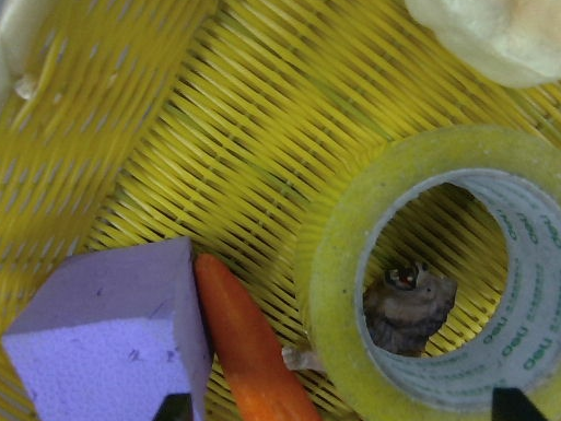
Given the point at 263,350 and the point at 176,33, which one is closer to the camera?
the point at 176,33

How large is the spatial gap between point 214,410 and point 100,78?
0.175m

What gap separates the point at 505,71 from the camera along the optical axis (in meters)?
0.171

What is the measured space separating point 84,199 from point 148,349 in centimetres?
7.5

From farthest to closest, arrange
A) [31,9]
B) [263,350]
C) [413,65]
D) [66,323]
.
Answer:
[263,350]
[413,65]
[66,323]
[31,9]

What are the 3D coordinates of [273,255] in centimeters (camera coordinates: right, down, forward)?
(-0.3, 2.1, 23.6)

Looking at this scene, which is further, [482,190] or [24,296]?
[24,296]

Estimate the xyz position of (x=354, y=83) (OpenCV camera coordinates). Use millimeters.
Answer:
(31, -53, 211)

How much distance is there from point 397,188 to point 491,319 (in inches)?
3.70

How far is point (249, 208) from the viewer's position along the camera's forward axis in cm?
23.0

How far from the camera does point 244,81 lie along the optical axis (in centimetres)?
21.4

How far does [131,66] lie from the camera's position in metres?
0.192

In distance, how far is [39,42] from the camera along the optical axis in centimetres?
15.8

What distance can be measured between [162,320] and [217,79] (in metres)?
0.101

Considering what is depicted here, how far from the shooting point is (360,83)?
209 mm

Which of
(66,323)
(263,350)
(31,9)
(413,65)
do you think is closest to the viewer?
(31,9)

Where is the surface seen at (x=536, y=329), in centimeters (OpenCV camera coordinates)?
(9.6, 4.5, 18.5)

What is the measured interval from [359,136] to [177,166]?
8.0 centimetres

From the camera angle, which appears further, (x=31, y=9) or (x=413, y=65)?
(x=413, y=65)

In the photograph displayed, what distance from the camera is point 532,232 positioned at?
0.621ft

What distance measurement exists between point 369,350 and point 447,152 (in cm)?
6.8

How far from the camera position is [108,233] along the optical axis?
9.35 inches

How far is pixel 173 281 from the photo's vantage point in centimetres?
19.8
